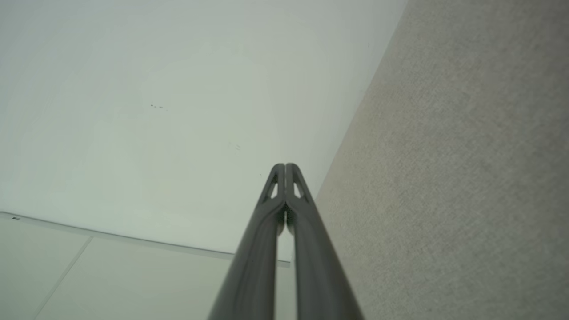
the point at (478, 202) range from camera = 14.6cm
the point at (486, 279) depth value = 13.2cm
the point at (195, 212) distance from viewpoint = 93.0cm
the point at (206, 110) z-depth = 64.4cm
